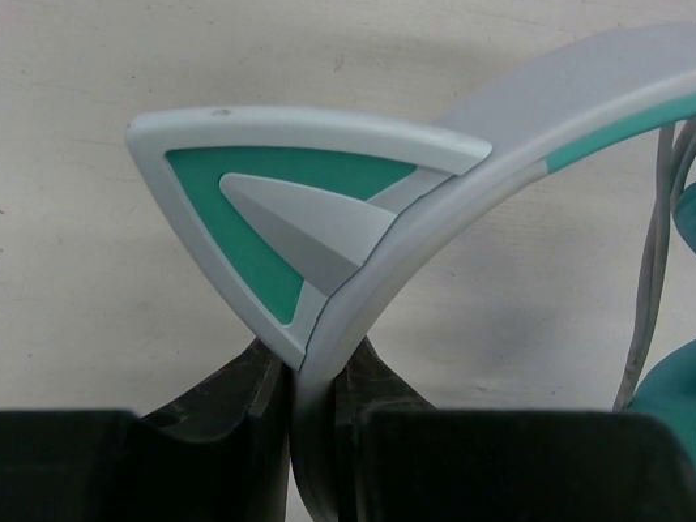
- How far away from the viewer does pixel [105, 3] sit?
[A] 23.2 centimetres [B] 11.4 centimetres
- A
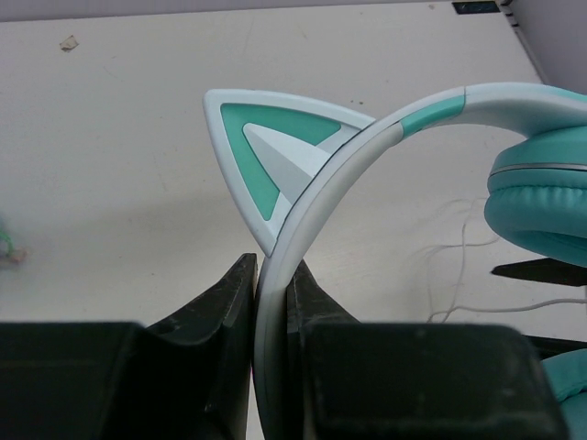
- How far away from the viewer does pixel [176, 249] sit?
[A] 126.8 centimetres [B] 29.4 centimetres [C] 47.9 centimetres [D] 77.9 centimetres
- C
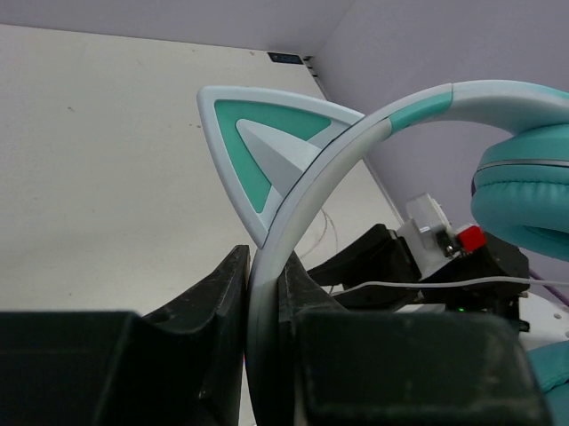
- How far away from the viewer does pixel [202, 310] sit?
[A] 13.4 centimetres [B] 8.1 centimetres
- B
